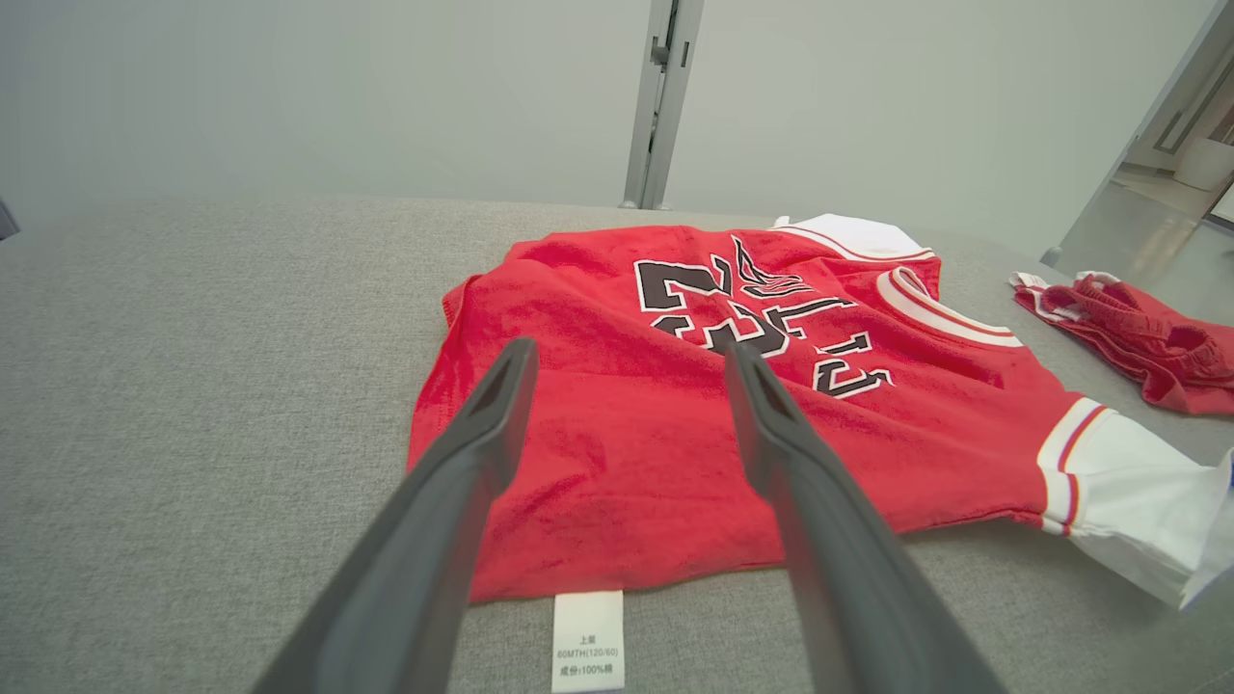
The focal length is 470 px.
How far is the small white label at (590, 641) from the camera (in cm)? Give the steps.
Real span ≈ 2.6 cm
Endpoints: (552, 643), (624, 641)
Apparent span = sqrt((624 - 552)^2 + (643 - 641)^2) = 72 px
Depth = focal length * real span / apparent span = 470 * 2.6 / 72 = 17.0 cm
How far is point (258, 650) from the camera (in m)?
0.150
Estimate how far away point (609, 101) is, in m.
0.747
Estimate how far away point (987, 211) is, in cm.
97.9
